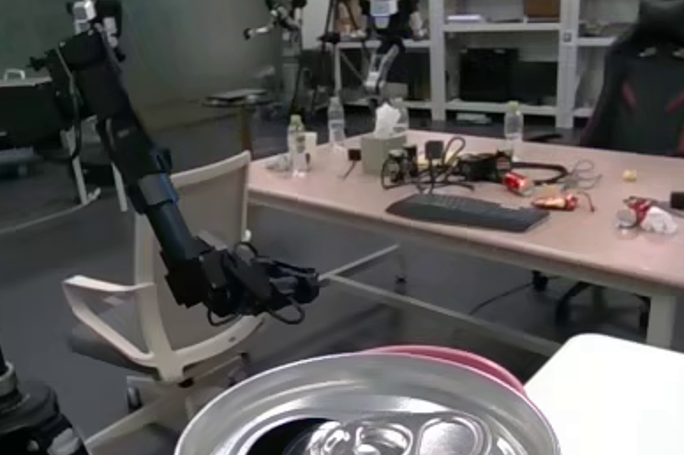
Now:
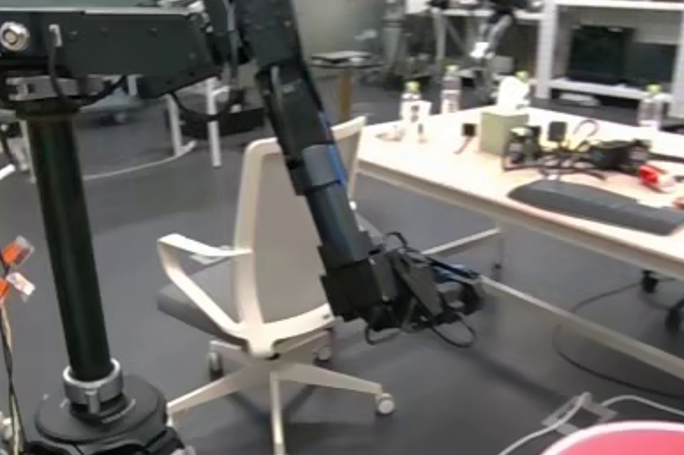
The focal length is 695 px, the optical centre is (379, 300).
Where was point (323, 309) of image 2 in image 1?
[228, 332]
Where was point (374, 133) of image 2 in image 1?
[264, 165]
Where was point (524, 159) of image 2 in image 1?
[402, 177]
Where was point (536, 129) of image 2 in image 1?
[412, 149]
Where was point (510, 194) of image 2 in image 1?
[388, 210]
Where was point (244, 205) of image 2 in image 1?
[141, 240]
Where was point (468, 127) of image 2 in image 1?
[353, 153]
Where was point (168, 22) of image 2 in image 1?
[17, 91]
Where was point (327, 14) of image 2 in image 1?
[225, 55]
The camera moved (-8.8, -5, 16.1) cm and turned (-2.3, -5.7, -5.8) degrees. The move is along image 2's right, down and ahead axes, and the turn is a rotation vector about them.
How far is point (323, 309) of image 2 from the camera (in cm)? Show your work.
Same point in image 1: (228, 332)
Lens distortion: small
Corrected for the turn = (228, 332) rotated by (2.3, 5.7, 5.8) degrees = (298, 292)
Shift in x = 298 − 323 = -25 px
Pixels from centre = 298 − 379 = -81 px
Depth = (focal length × move right − pixels from centre × move ahead) ÷ shift = (695 × (-8.8) − (-81) × 16.1) ÷ (-25) = (-6116 − (-1304.1)) ÷ (-25) = -4811.9 ÷ (-25) = 192.5 cm
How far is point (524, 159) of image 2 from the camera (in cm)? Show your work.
Same point in image 1: (402, 177)
Lens distortion: small
Corrected for the turn = (402, 177) rotated by (2.3, 5.7, 5.8) degrees = (486, 153)
Shift in x = 486 − 524 = -38 px
Pixels from centre = 486 − 379 = 107 px
Depth = (focal length × move right − pixels from centre × move ahead) ÷ shift = (695 × (-8.8) − 107 × 16.1) ÷ (-38) = (-6116 − 1722.7) ÷ (-38) = -7838.7 ÷ (-38) = 206.3 cm
